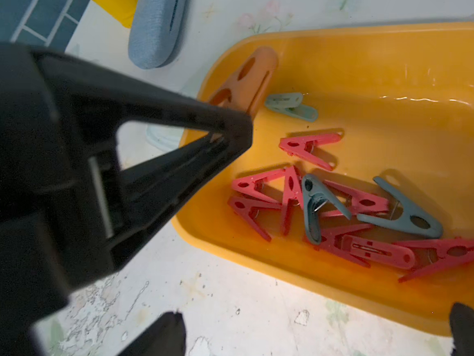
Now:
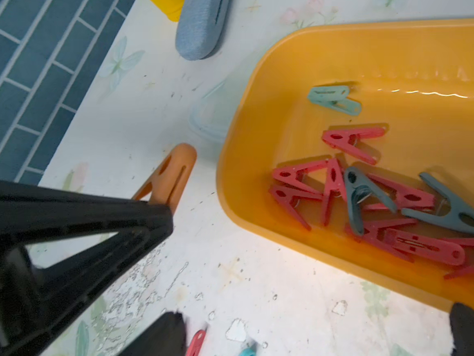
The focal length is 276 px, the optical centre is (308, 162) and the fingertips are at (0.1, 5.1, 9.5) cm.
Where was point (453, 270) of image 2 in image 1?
[406, 273]
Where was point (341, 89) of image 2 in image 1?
[295, 96]
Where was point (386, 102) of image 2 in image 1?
[341, 107]
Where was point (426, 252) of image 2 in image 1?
[380, 257]
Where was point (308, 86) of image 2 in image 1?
[265, 93]
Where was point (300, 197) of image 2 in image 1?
[259, 207]
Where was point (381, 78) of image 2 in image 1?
[334, 83]
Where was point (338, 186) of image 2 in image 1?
[296, 194]
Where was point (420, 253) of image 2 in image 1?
[375, 258]
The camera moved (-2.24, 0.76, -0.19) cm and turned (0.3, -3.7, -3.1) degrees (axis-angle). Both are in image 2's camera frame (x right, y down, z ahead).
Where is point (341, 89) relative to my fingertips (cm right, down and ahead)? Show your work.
Match in image 1: (295, 96)
Lens distortion: small
Corrected for the turn = (295, 96) rotated by (-0.3, 3.7, 3.1) degrees = (316, 97)
Disparity in x = 316 - 341 = -25 px
Pixels from centre = 316 - 308 = 8 px
Depth = (focal length * move right - pixels from centre * move ahead) / disparity = (276 * (-2.24) - 8 * (-0.19)) / (-25) = (-618.24 - (-1.52)) / (-25) = -616.72 / (-25) = 24.7 cm
Right of the camera ~ 2.9 cm
Down from the camera ~ -6.1 cm
From the fingertips = (right, down, depth) - fingertips = (2.9, -6.1, 24.7) - (0.1, 5.1, 9.5) = (2.8, -11.2, 15.2) cm
Between the fingers? no
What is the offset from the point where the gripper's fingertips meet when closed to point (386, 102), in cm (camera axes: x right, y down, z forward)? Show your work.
Match in image 1: (341, 107)
Lens distortion: small
Corrected for the turn = (341, 107) rotated by (-0.3, 3.7, 3.1) degrees = (362, 110)
Disparity in x = 362 - 386 = -24 px
Pixels from centre = 362 - 308 = 54 px
Depth = (focal length * move right - pixels from centre * move ahead) / disparity = (276 * (-2.24) - 54 * (-0.19)) / (-24) = (-618.24 - (-10.26)) / (-24) = -607.98 / (-24) = 25.3 cm
Right of the camera ~ 7.1 cm
Down from the camera ~ -5.2 cm
From the fingertips = (right, down, depth) - fingertips = (7.1, -5.2, 25.3) - (0.1, 5.1, 9.5) = (7.0, -10.3, 15.8) cm
Between the fingers? no
